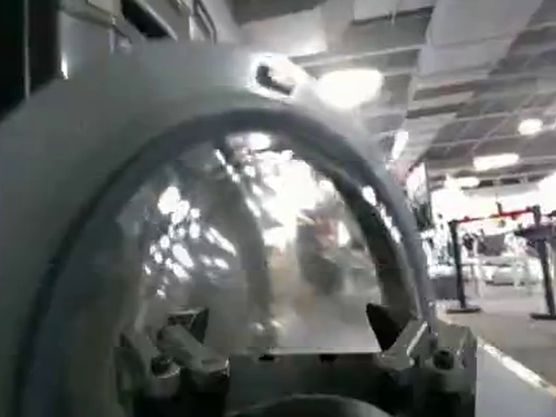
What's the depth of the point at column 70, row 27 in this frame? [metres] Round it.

The depth is 0.43 m.

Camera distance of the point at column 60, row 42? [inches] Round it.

Around 16 in.

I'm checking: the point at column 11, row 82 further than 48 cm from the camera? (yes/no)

no

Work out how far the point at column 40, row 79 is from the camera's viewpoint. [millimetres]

The depth is 393 mm.

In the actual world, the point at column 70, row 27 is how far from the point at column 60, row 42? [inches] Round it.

Somewhere around 1 in.

